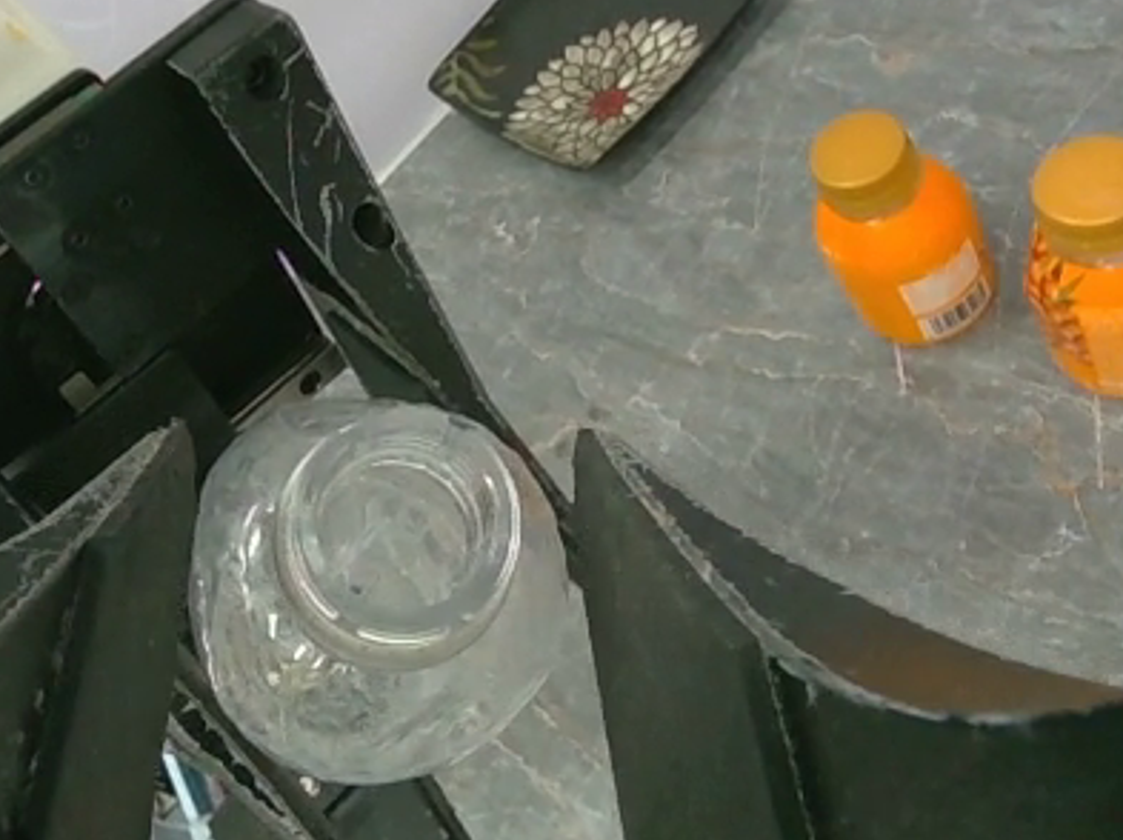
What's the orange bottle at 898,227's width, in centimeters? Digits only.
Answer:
6.2
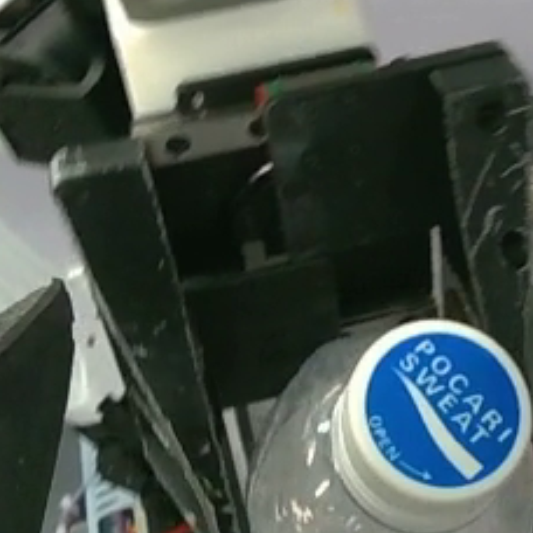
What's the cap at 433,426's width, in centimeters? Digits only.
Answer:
2.8
